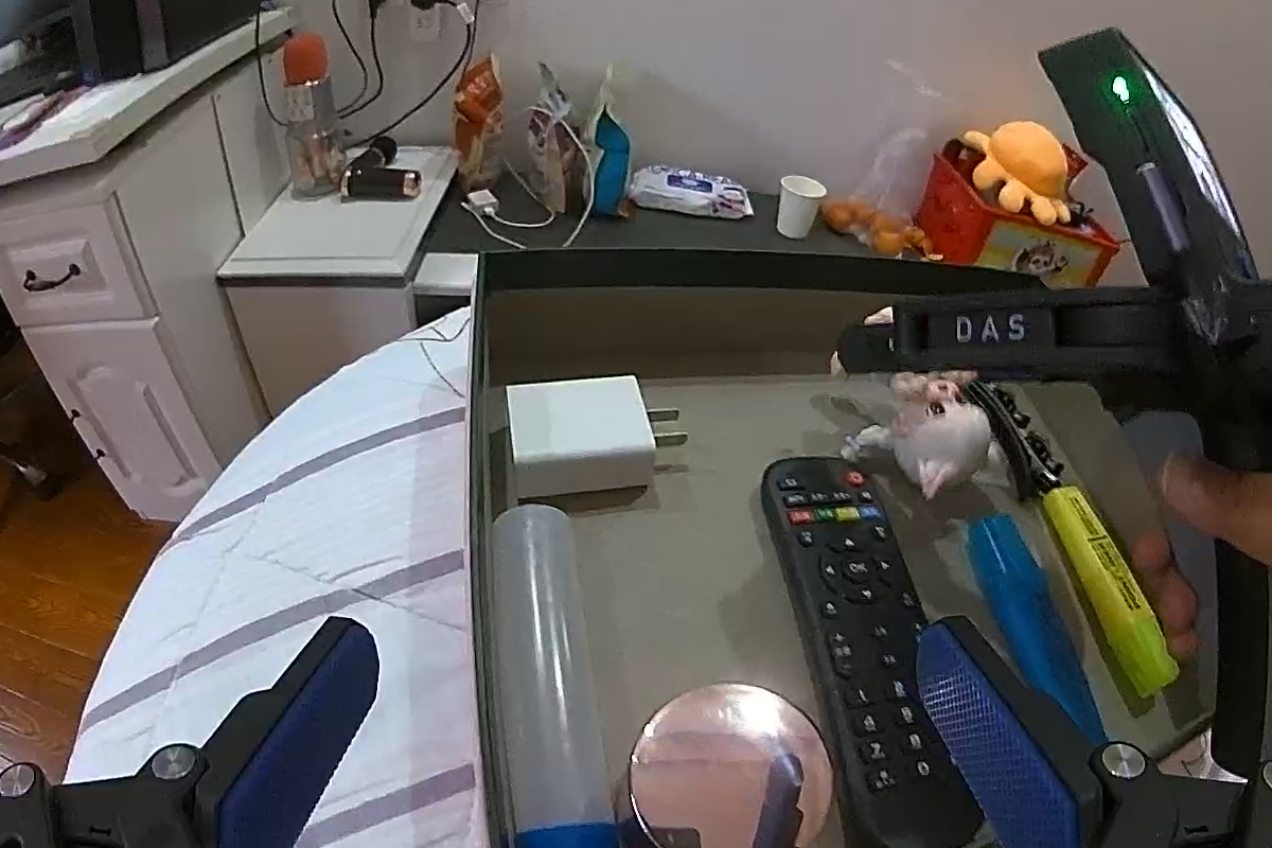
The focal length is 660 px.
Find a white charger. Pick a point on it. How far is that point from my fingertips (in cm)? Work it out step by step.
Where the fingertips would meet: pixel (640, 604), depth: about 13.1 cm
White charger: pixel (577, 434), depth: about 22.3 cm
Ahead = object depth - fingertip depth = 22.3 - 13.1 = 9.2 cm
Right of the fingertips: about -2.2 cm
Down from the fingertips: about -3.5 cm
Distance = sqrt(ahead^2 + right^2 + down^2) = sqrt(9.2^2 + (-2.2)^2 + (-3.5)^2) = 10.1 cm
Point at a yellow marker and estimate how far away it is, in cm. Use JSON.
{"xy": [1108, 584], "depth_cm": 21.1}
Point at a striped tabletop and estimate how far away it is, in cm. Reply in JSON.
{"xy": [284, 541], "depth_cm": 20.6}
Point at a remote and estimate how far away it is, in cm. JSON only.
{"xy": [854, 638], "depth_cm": 18.8}
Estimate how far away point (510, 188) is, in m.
1.01
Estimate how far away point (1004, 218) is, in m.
0.88
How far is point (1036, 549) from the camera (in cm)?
23.8
